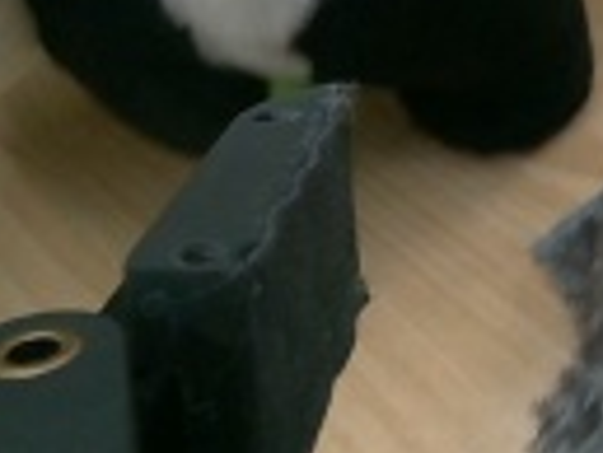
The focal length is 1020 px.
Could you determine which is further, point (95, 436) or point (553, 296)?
point (553, 296)

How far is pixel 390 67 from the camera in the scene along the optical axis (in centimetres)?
20.5

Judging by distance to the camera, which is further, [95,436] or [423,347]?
[423,347]

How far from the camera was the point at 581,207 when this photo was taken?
21.5cm

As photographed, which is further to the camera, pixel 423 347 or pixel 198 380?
pixel 423 347

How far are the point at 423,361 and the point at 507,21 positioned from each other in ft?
0.234

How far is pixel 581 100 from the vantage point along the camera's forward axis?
23.2 centimetres

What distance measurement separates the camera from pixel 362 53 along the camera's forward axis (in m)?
0.200

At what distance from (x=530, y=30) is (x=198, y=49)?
68mm

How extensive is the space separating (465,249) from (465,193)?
0.050 feet

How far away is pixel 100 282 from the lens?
254mm

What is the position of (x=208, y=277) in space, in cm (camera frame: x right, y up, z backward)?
(-0.6, -0.3, -7.0)

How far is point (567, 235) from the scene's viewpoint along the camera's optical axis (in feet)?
0.697

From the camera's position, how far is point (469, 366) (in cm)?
20.5

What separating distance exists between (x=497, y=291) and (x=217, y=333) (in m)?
0.150

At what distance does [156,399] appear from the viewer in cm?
7.1

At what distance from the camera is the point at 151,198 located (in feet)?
0.870

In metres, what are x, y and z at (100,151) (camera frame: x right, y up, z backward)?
(-0.050, 0.020, -0.283)

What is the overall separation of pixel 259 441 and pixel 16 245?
0.209m

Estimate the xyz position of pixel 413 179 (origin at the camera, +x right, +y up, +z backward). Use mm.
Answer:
(27, 11, -239)

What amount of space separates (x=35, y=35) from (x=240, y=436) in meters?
0.164
